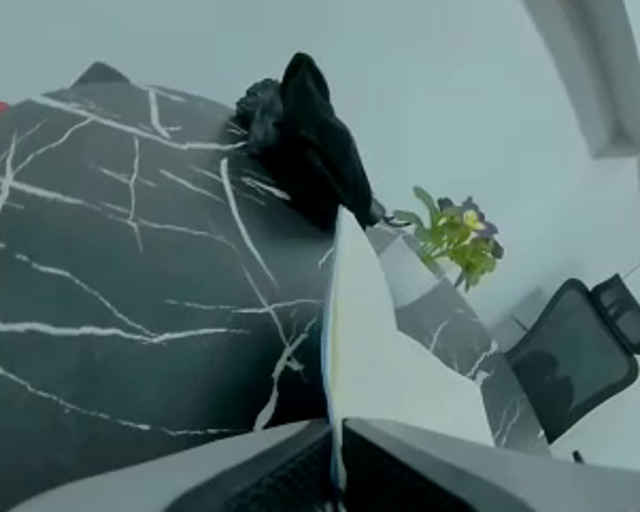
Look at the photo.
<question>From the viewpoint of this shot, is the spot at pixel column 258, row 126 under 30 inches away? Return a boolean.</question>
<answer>true</answer>
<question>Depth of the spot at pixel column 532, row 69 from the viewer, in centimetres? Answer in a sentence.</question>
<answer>In this image, the depth of the spot at pixel column 532, row 69 is roughly 67.7 centimetres.</answer>
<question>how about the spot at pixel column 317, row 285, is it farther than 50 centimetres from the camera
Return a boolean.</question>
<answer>false</answer>
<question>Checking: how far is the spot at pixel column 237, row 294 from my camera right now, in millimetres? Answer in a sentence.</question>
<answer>The spot at pixel column 237, row 294 sits 208 millimetres from the camera.</answer>
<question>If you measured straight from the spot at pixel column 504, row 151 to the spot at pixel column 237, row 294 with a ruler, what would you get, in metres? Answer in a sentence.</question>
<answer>In the real scene, the spot at pixel column 504, row 151 and the spot at pixel column 237, row 294 are separated by 0.928 metres, point to point.</answer>
